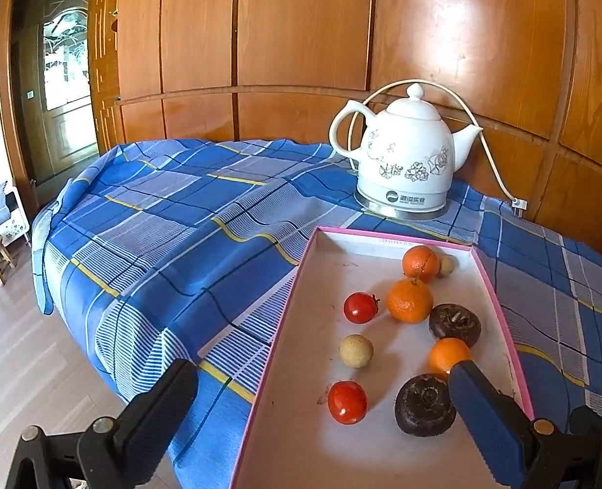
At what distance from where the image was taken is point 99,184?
23.21 inches

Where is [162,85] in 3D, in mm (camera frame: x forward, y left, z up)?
(880, 498, 574)

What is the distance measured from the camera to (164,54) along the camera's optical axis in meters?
0.804

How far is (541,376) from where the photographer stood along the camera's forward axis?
0.588 ft

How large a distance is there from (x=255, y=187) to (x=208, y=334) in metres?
0.326

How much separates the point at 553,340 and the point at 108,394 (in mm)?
1046

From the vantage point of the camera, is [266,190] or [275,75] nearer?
[266,190]

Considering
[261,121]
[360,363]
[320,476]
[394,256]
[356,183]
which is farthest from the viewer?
[261,121]

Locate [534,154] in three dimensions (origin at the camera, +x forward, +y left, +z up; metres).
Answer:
(0.421, -0.430, 0.183)

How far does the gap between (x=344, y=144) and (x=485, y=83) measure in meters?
0.335

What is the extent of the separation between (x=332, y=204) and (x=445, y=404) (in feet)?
1.119

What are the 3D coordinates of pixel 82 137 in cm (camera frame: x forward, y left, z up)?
(279.1, 266.7, 135.9)

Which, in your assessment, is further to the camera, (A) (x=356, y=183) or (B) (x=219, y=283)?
(A) (x=356, y=183)

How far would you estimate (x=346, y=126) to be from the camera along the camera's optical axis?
24.57 inches

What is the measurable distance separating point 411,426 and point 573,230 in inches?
22.31

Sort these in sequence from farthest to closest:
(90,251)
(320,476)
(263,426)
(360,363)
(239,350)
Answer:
1. (90,251)
2. (239,350)
3. (360,363)
4. (263,426)
5. (320,476)

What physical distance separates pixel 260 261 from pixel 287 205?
15.8cm

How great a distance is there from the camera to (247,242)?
13.36 inches

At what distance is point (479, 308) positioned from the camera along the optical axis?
0.257 metres

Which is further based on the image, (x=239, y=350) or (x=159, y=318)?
(x=159, y=318)

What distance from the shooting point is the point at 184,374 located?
0.087 m

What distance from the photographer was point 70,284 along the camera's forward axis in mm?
319

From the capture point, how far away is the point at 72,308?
0.992 ft
